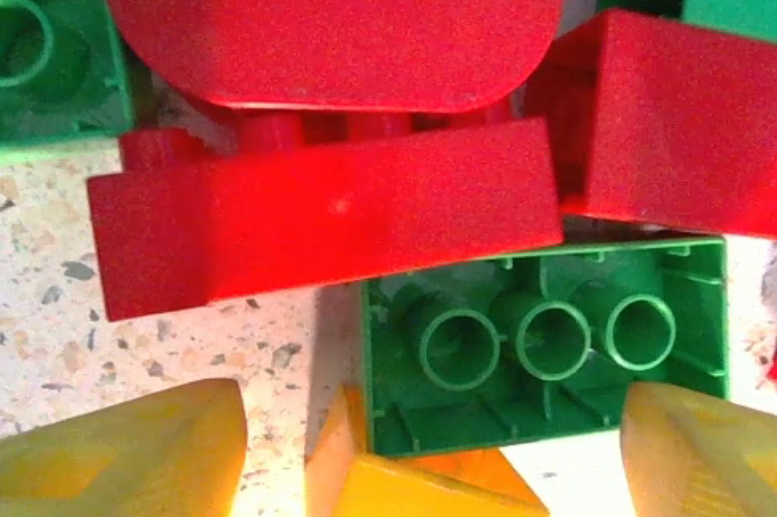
Query: Reading the photo as a north-up map, which of the upturned green lego @ column 543, row 349 or the yellow-orange lego @ column 416, row 506 would you reach first when walking in from its southern edge?
Result: the yellow-orange lego
Query: Would a block dropped immediately to the image-left of the yellow-orange lego @ column 416, row 506 crowd the space between the yellow-orange lego @ column 416, row 506 and the upturned green lego @ column 543, row 349?
Result: no
